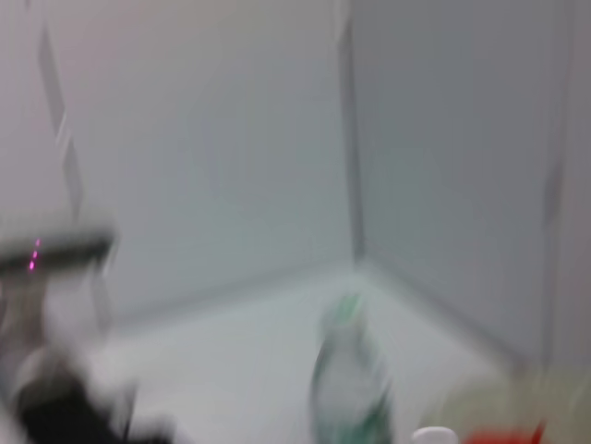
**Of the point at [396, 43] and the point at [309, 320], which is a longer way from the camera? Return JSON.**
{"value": "point at [309, 320]"}

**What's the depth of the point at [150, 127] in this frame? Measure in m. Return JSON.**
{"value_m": 0.889}

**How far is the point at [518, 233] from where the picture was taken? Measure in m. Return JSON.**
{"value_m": 0.684}

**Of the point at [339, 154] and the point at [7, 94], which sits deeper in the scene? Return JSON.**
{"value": "point at [339, 154]"}

